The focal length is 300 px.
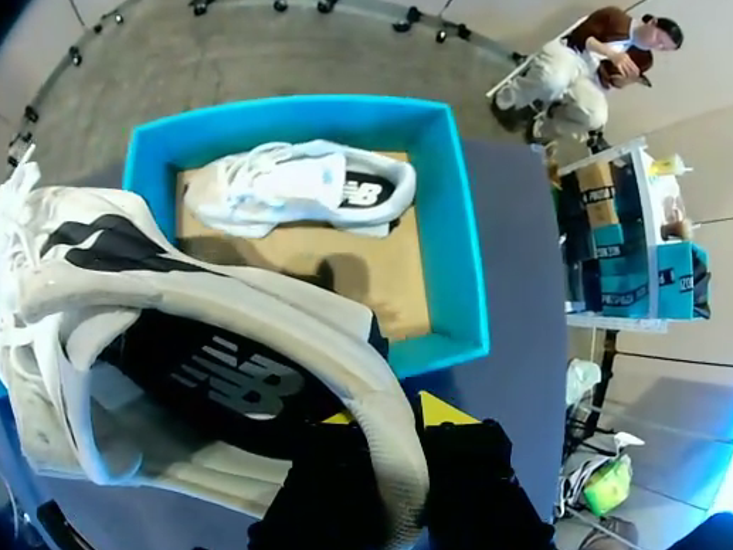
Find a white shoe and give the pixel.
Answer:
(172, 348)

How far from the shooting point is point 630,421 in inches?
41.00

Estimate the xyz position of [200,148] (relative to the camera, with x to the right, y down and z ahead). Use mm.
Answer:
(-215, -160, 314)

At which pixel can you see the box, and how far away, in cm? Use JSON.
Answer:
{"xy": [369, 282], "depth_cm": 41.7}

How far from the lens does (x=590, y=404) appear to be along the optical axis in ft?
4.722

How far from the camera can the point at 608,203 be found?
93.4cm

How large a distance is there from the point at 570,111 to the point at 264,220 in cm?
148.6

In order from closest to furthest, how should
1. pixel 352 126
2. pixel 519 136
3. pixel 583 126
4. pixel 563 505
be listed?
pixel 352 126
pixel 563 505
pixel 583 126
pixel 519 136

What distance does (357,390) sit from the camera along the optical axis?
79 mm

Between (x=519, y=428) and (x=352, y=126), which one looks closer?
(x=352, y=126)

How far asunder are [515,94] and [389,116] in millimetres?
1321

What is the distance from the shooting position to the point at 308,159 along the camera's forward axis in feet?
1.029

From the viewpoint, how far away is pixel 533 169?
1.654 feet

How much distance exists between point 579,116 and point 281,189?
1.422 meters

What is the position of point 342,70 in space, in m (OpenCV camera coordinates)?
(-0.153, -1.028, 1.249)

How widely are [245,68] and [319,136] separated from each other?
1.284 metres

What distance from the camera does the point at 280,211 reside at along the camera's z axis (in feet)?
1.023

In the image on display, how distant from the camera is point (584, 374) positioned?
1383mm

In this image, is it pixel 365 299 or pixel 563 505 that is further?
pixel 563 505
